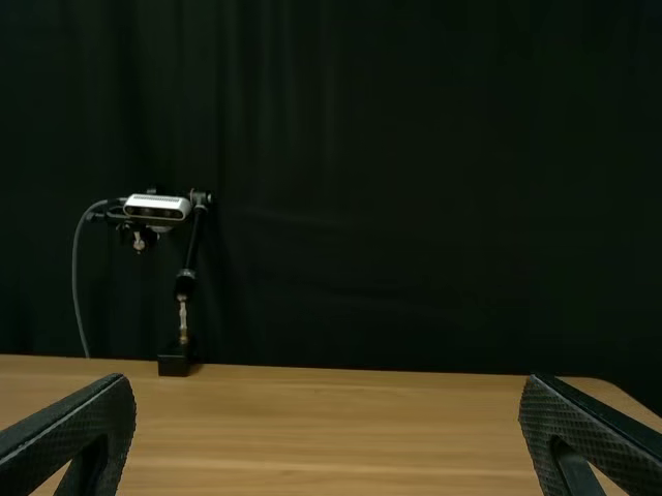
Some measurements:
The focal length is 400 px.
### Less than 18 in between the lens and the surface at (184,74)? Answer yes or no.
no

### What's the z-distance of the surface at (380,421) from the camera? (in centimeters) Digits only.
52.4

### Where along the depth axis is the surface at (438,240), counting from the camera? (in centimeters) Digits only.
74.1

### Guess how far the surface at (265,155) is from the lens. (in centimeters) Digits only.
73.6

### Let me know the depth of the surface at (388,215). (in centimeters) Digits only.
73.9

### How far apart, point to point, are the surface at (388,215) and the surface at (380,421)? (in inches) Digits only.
14.3

